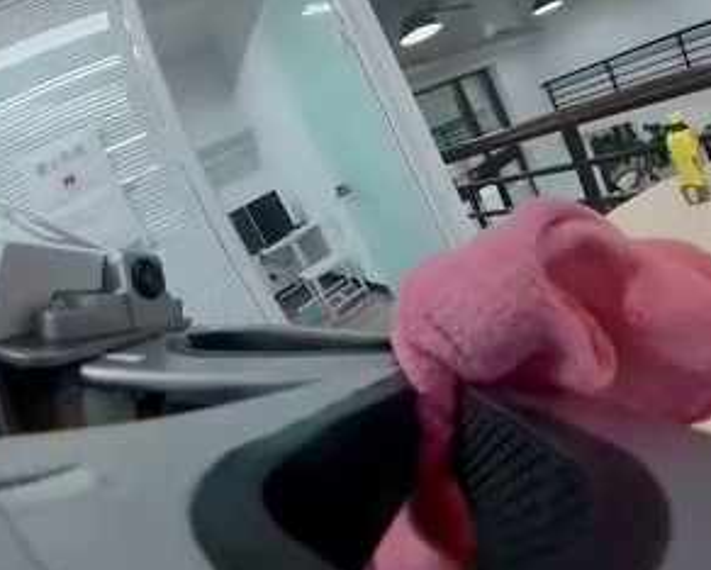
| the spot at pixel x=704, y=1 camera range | 114.0 in |
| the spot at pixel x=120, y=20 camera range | 48.2 in |
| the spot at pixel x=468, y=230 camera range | 79.6 in |
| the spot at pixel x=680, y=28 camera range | 136.4 in |
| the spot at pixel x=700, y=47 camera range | 134.8 in |
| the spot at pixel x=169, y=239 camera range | 57.3 in |
